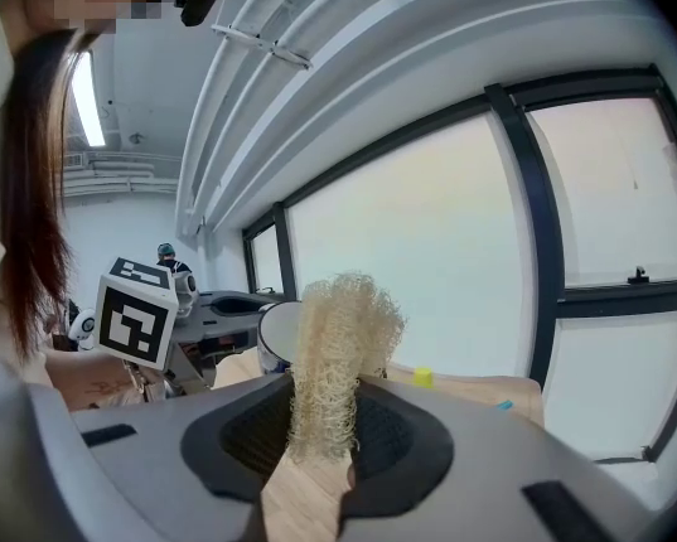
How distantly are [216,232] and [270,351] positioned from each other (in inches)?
110.37

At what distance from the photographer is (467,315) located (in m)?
0.79

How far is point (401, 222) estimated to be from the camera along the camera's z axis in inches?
38.78

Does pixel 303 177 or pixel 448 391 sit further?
pixel 303 177

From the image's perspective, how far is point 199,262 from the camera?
2427 mm

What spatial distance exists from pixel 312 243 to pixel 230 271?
140.2 cm

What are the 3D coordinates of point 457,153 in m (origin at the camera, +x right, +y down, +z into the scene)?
(0.564, -0.551, 0.760)

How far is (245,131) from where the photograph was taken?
0.92 meters

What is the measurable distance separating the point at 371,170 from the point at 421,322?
0.90 metres

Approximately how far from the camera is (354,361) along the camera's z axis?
96 millimetres

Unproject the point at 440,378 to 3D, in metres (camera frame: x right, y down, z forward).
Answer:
(0.328, 0.332, 0.519)

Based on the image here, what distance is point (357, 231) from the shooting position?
118.0cm

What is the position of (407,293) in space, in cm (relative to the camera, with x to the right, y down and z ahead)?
(36.6, 11.4, 98.3)

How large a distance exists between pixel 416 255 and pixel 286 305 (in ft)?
2.95

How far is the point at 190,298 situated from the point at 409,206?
1012 mm

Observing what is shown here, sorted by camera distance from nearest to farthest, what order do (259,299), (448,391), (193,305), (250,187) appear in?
(193,305) < (259,299) < (448,391) < (250,187)

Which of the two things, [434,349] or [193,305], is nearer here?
[193,305]

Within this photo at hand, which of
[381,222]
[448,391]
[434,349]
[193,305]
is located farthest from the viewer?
[381,222]

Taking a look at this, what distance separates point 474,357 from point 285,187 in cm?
160.8

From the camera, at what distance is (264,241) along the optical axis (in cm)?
200.8

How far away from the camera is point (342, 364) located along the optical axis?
94mm

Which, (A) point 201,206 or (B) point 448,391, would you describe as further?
(A) point 201,206

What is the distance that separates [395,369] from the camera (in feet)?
2.04
